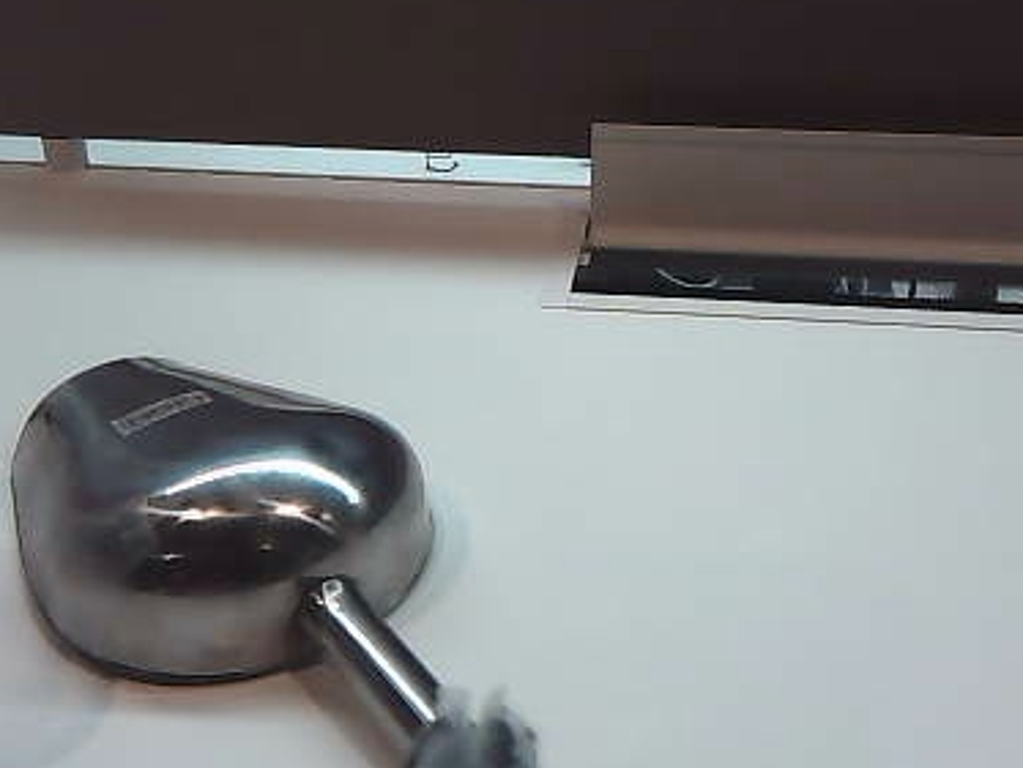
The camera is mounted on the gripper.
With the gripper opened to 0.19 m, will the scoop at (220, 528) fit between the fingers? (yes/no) Yes
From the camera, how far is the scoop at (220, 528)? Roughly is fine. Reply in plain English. The estimated depth of the scoop at (220, 528) from the camera is 35 cm.
